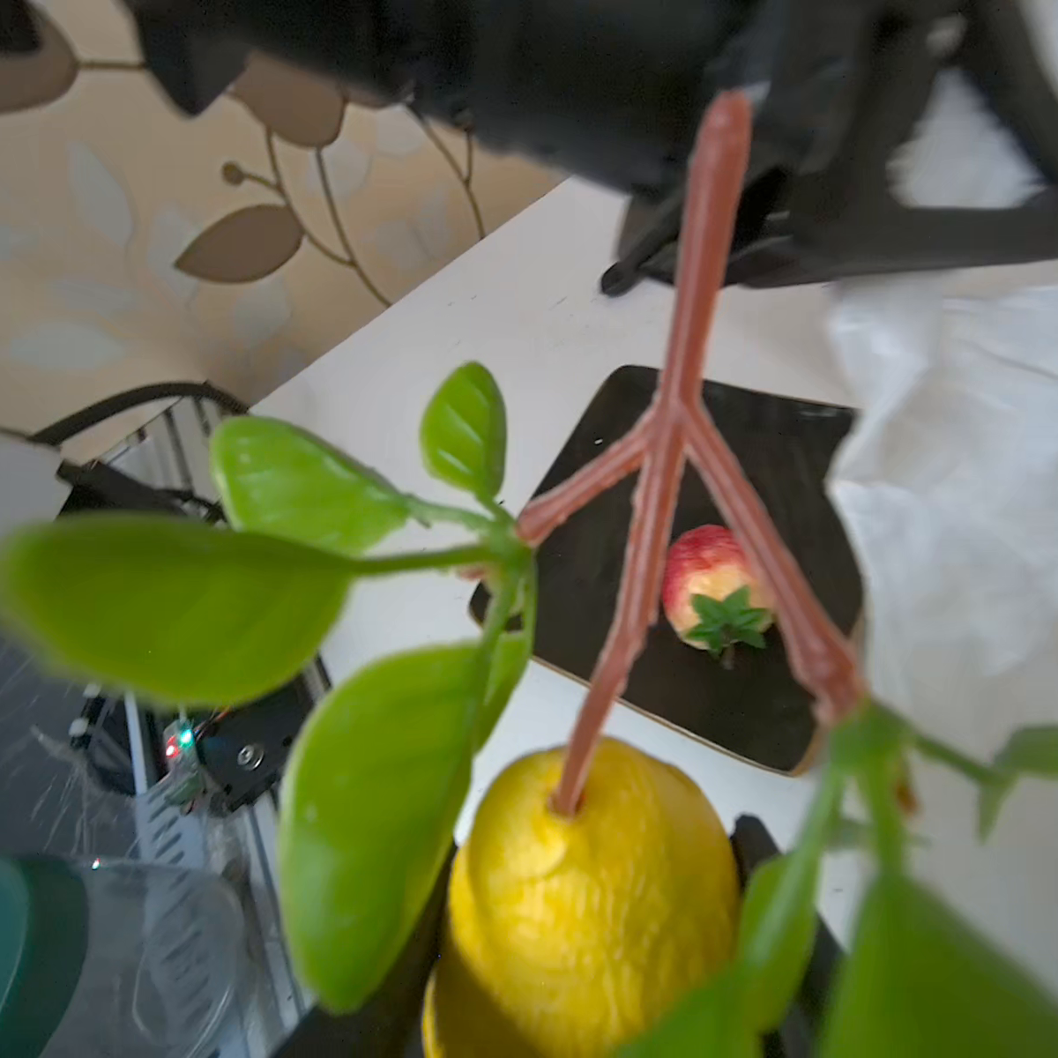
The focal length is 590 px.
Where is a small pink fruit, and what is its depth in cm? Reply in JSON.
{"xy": [718, 604], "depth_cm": 27.7}
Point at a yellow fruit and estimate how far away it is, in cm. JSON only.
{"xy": [595, 905], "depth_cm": 7.0}
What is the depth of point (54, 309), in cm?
49.8
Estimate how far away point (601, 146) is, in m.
0.11
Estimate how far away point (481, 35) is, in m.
0.10
